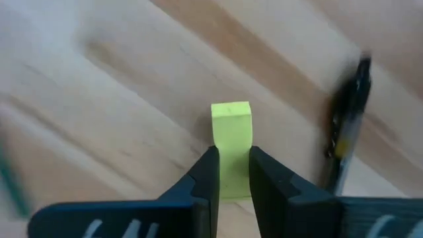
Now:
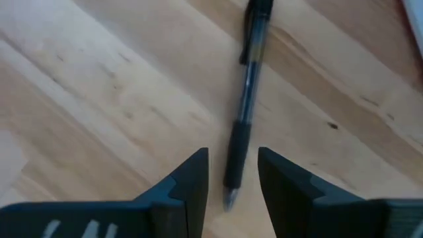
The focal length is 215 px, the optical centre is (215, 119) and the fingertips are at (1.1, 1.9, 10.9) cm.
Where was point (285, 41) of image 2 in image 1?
[376, 128]
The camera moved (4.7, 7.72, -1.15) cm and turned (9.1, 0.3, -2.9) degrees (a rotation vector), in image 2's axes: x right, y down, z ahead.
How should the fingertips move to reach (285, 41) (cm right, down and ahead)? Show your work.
In image 1: (376, 128)
Lens distortion: small
Without the rotation = (376, 128) rotated by (-9.1, -0.3, 2.9) degrees = (376, 171)
Parallax in y = 171 - 41 = 130 px
Pixels from centre = 171 - 119 = 52 px
Depth = (focal length * move down - pixels from centre * move ahead) / parallax = (215 * 7.72 - 52 * (-1.15)) / 130 = (1659.8 - (-59.8)) / 130 = 1719.6 / 130 = 13.2 cm
Right of the camera = (x - centre x) * depth / focal length = (285 - 215) * 13.2 / 215 = 4.3 cm
Down from the camera = (y - centre y) * depth / focal length = (41 - 119) * 13.2 / 215 = -4.8 cm
Offset = (right, down, depth) - fingertips = (4.3, -4.8, 13.2) - (1.1, 1.9, 10.9) = (3.2, -6.7, 2.3) cm
Between the fingers? no
